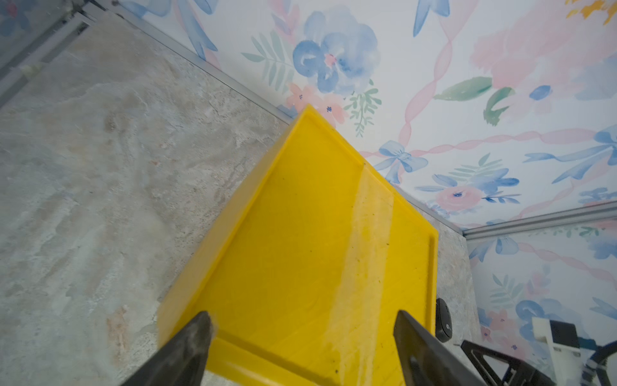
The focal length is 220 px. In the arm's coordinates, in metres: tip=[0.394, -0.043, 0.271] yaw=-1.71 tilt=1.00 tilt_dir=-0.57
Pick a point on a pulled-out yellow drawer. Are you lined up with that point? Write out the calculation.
Pulled-out yellow drawer: at (316, 255)
Going straight down, the gripper lands at: (271, 312)
Error right in the picture ~ 0.031 m
Error up in the picture ~ 0.032 m
Picture right, in the arm's axes = (cos(yaw), sin(yaw)) = (cos(-1.71), sin(-1.71)) = (-0.139, -0.990)
Picture up, in the arm's axes = (-sin(yaw), cos(yaw)) = (0.990, -0.139)
Move = error right * picture right + error up * picture up = 0.031 * (-0.139, -0.990) + 0.032 * (0.990, -0.139) = (0.027, -0.035) m
New position = tip + move = (0.394, -0.043) + (0.027, -0.035) = (0.421, -0.078) m
Length of the move = sqrt(0.027**2 + (-0.035)**2) = 0.044 m
Lined up (within 0.02 m)? 0.044 >= 0.02, so no
